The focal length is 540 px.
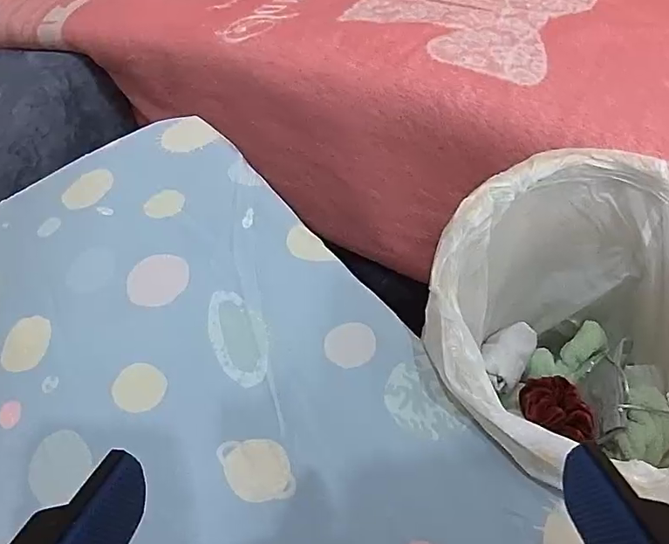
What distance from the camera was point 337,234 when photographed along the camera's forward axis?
58.6cm

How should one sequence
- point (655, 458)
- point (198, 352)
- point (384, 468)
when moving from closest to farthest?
1. point (384, 468)
2. point (198, 352)
3. point (655, 458)

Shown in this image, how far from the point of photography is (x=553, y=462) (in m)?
0.227

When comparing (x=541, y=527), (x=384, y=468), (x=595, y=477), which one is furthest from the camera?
(x=384, y=468)

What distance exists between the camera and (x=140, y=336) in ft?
1.058

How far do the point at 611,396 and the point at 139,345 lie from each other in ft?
1.178

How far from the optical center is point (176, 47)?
0.544 meters

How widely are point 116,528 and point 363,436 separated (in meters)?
0.184

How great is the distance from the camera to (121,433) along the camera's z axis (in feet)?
0.913

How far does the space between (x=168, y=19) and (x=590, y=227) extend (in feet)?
1.656

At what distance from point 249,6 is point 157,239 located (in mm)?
321

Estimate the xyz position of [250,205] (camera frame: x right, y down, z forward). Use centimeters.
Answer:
(-6.2, -4.9, 39.3)

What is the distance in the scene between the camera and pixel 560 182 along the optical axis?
0.355 m

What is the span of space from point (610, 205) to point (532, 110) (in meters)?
0.093

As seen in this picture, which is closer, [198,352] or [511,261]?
[198,352]

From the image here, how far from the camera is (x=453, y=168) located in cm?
43.9

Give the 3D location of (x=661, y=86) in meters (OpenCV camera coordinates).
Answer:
(0.289, -0.169, 0.393)

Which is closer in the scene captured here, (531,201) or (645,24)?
(531,201)

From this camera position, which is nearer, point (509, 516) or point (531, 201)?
point (509, 516)

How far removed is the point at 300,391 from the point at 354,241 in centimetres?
30.4

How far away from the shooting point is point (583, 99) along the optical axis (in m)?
0.377

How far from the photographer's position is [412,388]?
0.924ft

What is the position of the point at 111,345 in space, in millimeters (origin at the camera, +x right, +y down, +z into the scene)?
(-143, 46, 320)
